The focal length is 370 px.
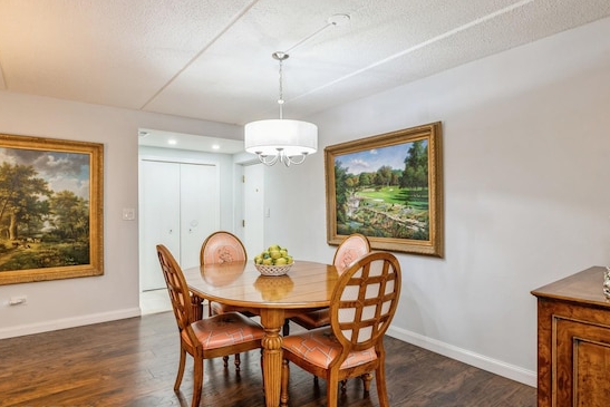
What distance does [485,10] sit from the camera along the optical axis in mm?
2048

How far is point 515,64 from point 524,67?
0.07 meters

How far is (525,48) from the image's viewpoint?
8.03 feet

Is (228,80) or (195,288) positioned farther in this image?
(228,80)

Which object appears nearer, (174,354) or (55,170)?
(174,354)

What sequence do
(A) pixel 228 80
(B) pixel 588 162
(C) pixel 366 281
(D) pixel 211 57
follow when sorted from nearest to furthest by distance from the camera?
(C) pixel 366 281 → (B) pixel 588 162 → (D) pixel 211 57 → (A) pixel 228 80

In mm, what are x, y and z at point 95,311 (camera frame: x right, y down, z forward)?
(-2181, 1126, 3834)

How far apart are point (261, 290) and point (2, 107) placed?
3.12 m

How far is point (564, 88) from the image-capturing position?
89.4 inches

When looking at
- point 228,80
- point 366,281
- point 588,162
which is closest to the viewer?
point 366,281

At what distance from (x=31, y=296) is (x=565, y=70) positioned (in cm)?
474

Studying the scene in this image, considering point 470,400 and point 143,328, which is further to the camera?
point 143,328

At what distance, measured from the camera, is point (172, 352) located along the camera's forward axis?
3021 mm

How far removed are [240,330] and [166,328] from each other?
1.81 metres

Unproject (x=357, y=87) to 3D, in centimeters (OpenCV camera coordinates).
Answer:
(48, -106, 334)

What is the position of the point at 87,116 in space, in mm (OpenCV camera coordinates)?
(-2241, -896, 3774)

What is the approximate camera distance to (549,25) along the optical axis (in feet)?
7.21

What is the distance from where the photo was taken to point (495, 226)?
262cm

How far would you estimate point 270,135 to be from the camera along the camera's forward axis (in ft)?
7.80

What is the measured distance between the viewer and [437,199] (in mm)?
2947

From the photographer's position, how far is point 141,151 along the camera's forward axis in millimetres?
5187

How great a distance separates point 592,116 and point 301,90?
7.30 ft

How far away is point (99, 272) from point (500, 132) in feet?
12.9
